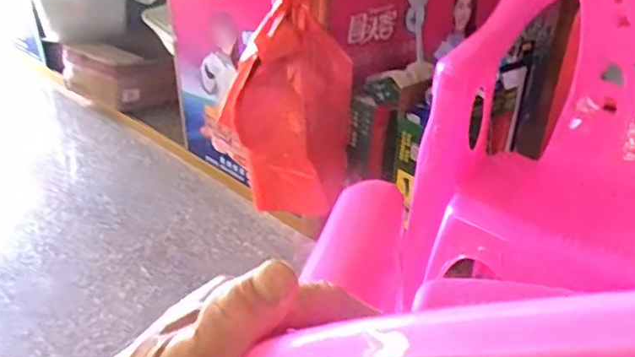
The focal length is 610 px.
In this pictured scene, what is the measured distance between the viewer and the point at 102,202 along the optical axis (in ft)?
5.775

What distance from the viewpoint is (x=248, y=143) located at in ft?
4.587

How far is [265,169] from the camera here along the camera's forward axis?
1432 mm

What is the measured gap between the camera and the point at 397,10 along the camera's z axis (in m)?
1.529

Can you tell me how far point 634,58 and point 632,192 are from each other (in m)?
0.270

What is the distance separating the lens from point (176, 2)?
170.9 centimetres

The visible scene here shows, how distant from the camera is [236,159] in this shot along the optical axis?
1.781 m

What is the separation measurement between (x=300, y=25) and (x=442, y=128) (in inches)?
18.38

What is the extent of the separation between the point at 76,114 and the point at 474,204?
157.8cm

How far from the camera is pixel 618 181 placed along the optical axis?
3.765ft

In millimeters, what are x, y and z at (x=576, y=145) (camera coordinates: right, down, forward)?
(522, -67, 1192)

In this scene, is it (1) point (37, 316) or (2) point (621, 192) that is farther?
(1) point (37, 316)

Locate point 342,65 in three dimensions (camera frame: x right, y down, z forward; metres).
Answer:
(0.058, -0.242, 1.353)

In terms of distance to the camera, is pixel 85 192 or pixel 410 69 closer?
pixel 410 69

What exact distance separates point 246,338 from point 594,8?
1212 mm

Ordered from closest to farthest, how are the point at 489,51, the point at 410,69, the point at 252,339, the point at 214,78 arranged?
the point at 252,339, the point at 489,51, the point at 410,69, the point at 214,78

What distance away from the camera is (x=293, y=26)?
4.446 ft

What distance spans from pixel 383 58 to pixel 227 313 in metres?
1.369

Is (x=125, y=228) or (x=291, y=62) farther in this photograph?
(x=125, y=228)

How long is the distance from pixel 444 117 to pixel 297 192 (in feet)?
1.672

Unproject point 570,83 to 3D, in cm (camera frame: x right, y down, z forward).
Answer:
(52.3, -19.6, 123.2)

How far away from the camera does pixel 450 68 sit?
101.8cm

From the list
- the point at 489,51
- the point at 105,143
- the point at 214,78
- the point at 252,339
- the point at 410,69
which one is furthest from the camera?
the point at 105,143
